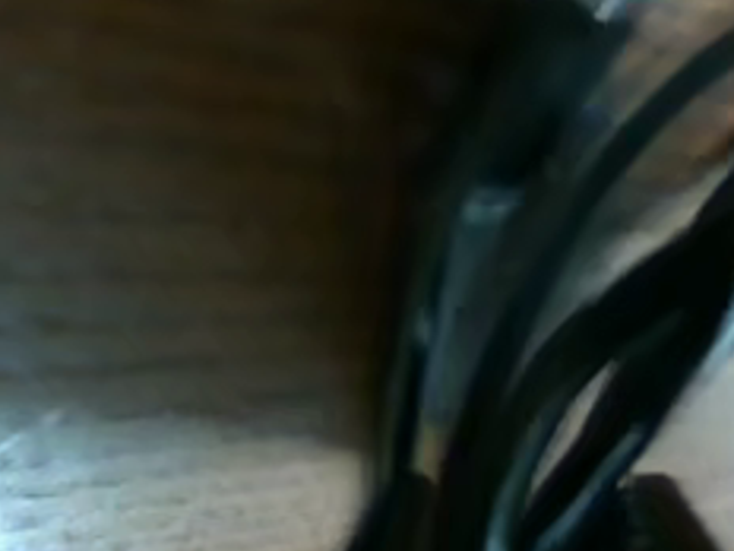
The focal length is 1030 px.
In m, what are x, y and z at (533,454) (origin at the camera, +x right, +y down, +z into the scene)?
(0.016, 0.017, 0.100)

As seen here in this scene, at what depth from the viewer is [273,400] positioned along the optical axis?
91 millimetres

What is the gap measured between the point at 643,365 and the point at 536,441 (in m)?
0.014

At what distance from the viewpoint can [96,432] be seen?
84 mm

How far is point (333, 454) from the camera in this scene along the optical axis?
0.331ft

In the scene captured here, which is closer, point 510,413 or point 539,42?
point 539,42

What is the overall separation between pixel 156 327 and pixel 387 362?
2.4cm

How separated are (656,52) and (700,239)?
0.087ft

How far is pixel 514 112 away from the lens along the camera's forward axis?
3.14 inches

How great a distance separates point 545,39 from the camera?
0.076m

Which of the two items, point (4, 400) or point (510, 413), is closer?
point (4, 400)

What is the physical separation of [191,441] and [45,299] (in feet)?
0.072

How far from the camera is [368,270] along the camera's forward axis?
0.281 ft

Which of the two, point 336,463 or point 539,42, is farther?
point 336,463

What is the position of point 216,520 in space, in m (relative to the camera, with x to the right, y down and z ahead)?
(-0.013, 0.022, 0.099)

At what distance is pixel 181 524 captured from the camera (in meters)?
0.097

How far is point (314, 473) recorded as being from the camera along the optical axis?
10.1 cm

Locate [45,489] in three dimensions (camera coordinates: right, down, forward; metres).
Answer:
(-0.024, 0.016, 0.086)

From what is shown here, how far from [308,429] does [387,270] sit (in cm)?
1.8

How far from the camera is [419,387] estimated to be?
0.322ft
